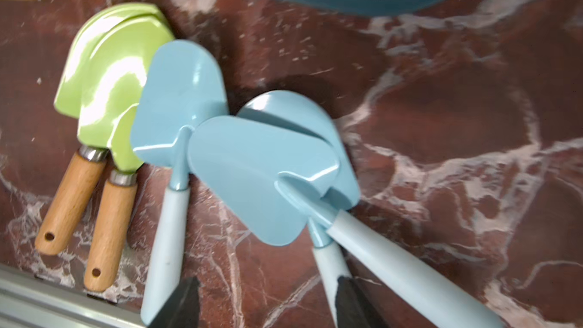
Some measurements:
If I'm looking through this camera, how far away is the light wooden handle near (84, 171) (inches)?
8.4 inches
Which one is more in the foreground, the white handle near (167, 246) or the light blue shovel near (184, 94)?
the light blue shovel
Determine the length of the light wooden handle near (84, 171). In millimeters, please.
78 millimeters
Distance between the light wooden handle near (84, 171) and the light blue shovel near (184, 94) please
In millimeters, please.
102 millimeters
